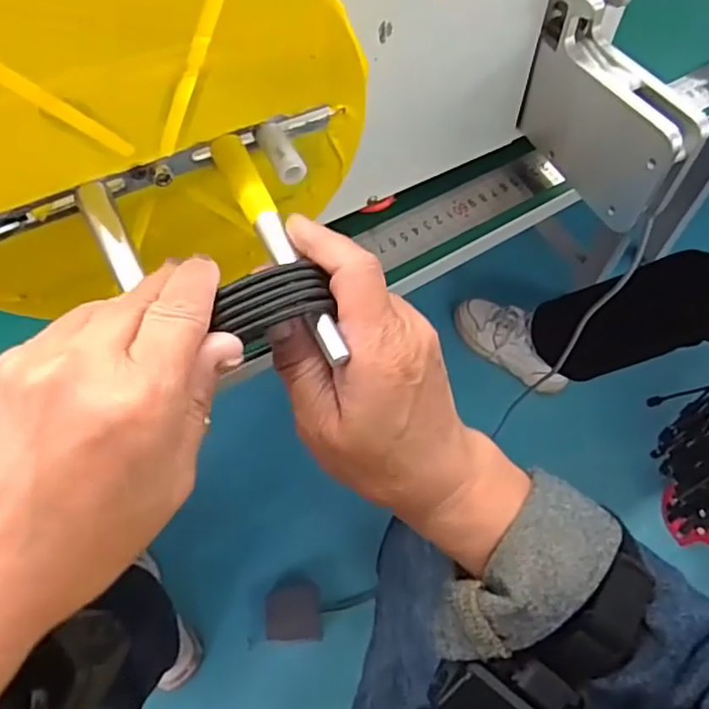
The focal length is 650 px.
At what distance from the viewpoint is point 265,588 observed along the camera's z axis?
1.09 meters

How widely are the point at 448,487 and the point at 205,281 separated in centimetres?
12.5

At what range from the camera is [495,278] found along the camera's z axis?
1.27 metres

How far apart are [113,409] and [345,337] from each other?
88mm

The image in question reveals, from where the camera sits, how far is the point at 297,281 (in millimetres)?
238

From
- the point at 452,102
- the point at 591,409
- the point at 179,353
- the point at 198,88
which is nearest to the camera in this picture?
the point at 179,353

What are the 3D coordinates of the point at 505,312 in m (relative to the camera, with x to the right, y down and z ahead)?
(0.289, -0.083, 1.226)

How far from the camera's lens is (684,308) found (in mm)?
866

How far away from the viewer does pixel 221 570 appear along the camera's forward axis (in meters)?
1.09

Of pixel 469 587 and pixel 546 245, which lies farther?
pixel 546 245

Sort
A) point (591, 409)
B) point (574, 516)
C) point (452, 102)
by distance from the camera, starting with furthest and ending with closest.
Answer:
point (591, 409) → point (452, 102) → point (574, 516)

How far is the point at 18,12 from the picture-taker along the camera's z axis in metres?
0.20

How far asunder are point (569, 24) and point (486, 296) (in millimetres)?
921

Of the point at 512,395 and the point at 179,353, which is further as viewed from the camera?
the point at 512,395

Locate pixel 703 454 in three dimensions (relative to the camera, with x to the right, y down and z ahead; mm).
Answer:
(416, 118, 765)

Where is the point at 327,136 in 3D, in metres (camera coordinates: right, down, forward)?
(-0.013, -0.106, 0.307)

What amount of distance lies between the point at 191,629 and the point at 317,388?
0.96 meters

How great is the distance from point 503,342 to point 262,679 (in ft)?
2.29

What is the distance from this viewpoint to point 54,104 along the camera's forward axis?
0.761 feet

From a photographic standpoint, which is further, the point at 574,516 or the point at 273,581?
the point at 273,581

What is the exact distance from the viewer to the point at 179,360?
0.20 m

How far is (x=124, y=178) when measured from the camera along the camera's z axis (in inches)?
10.83

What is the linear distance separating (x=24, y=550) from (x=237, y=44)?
7.37 inches
